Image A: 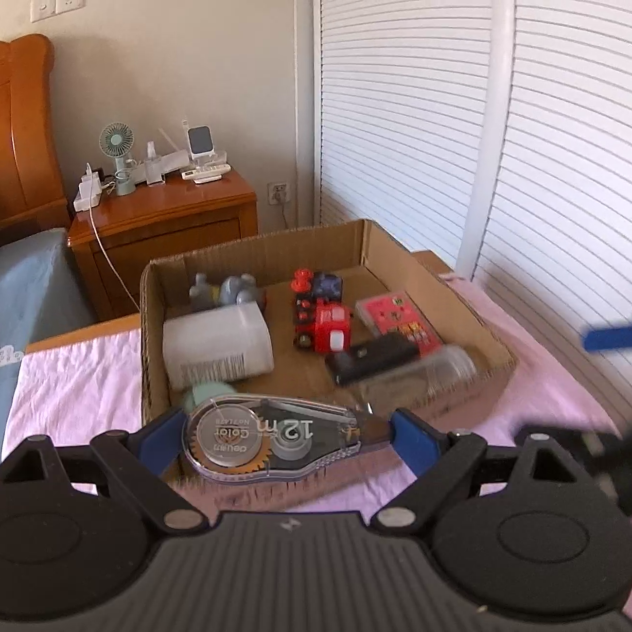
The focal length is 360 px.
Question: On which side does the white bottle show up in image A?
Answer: left

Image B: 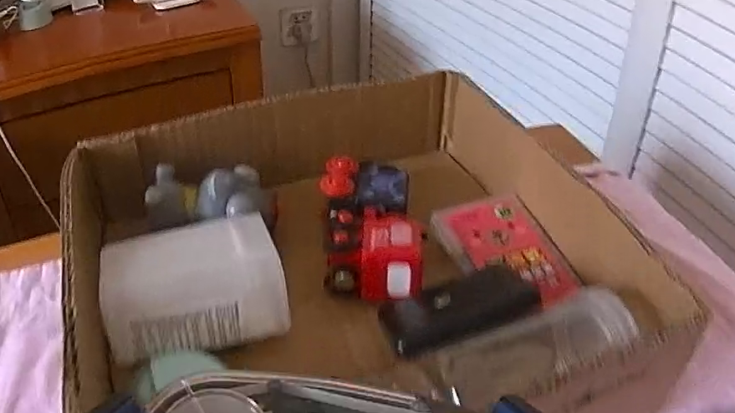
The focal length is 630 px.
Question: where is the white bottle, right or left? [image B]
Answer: left

